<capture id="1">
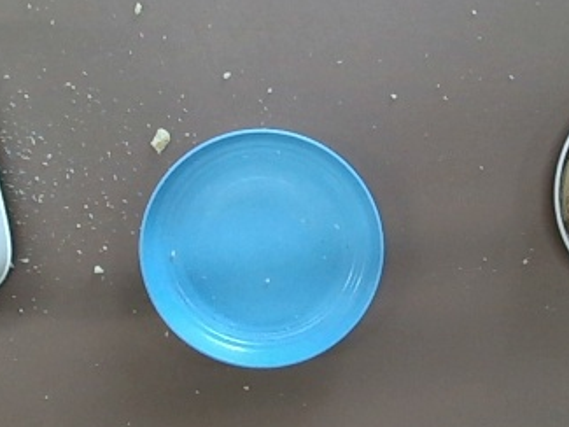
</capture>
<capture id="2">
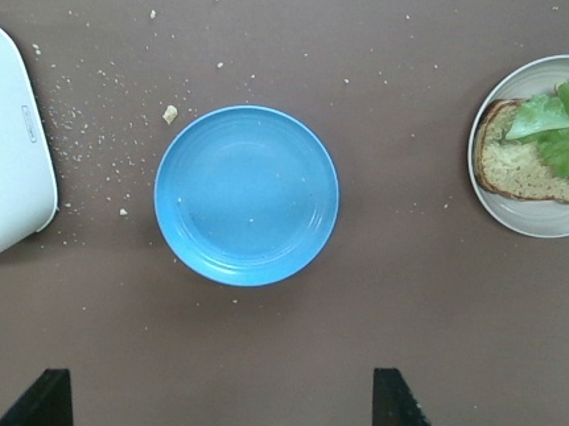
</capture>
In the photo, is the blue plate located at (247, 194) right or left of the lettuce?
left
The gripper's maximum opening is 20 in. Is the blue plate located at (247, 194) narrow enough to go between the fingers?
Yes.
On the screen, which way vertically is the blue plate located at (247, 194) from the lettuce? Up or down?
down
